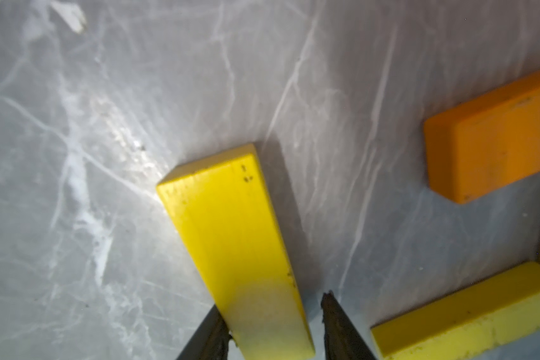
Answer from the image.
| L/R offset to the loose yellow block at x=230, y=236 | Left 0.6 inches |
